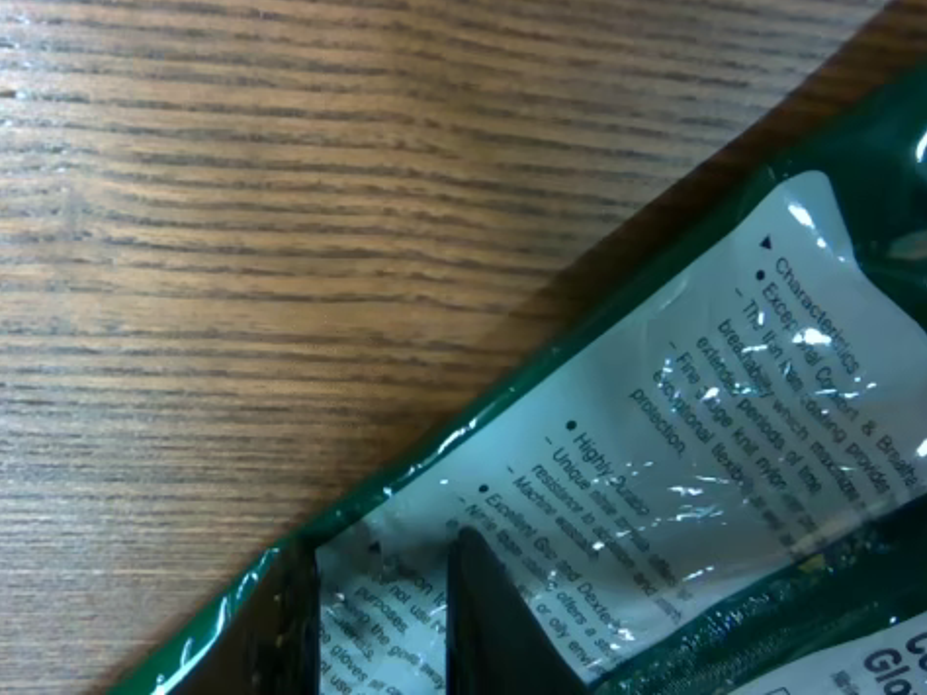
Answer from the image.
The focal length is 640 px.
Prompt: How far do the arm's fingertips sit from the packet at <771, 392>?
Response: 6.1 cm

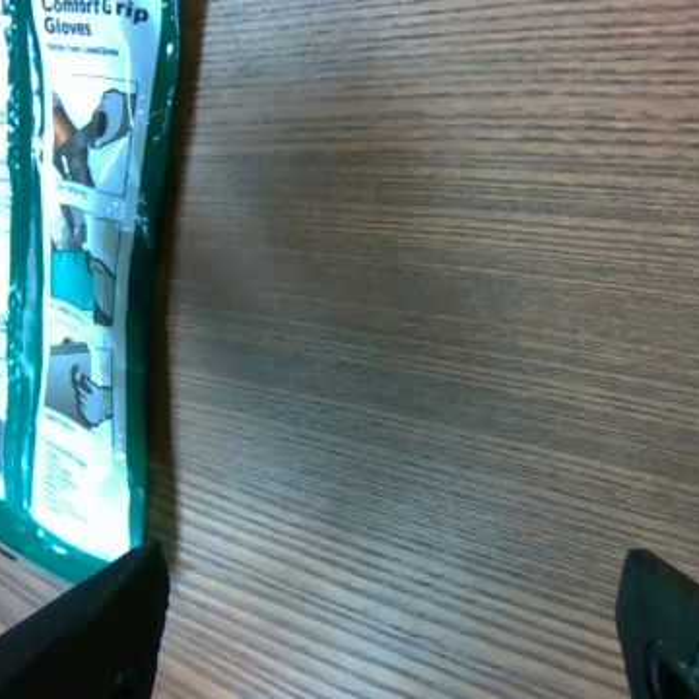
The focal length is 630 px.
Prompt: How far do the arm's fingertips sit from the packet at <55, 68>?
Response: 22.5 cm

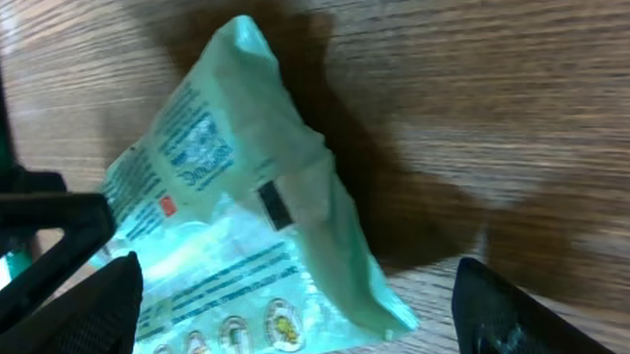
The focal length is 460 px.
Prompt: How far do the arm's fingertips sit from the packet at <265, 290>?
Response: 1.8 cm

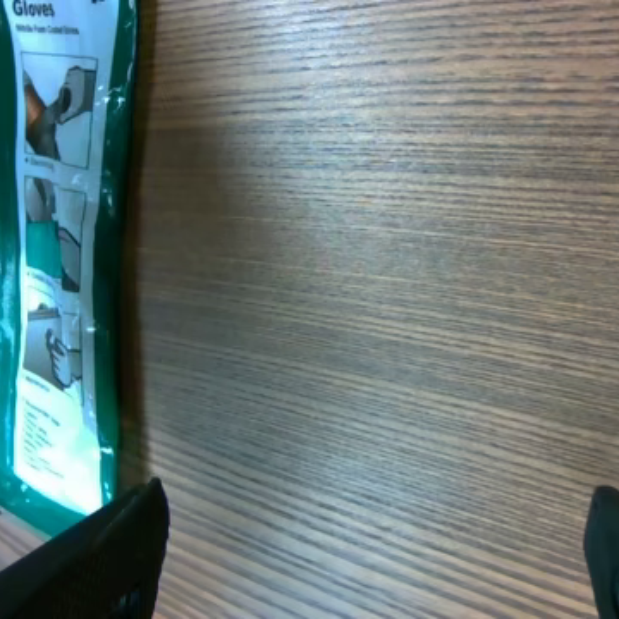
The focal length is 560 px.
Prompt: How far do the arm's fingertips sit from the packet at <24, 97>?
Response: 22.1 cm

